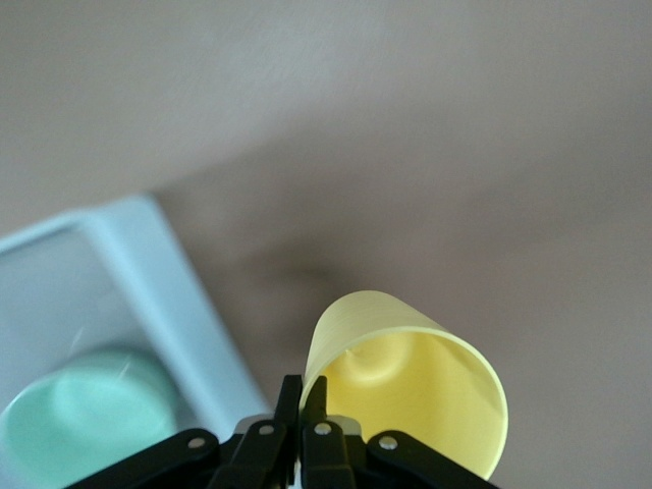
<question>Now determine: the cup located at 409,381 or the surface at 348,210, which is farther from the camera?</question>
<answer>surface at 348,210</answer>
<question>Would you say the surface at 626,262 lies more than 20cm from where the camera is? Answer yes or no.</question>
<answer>Yes</answer>
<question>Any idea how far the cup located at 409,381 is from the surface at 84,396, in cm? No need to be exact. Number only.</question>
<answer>27</answer>
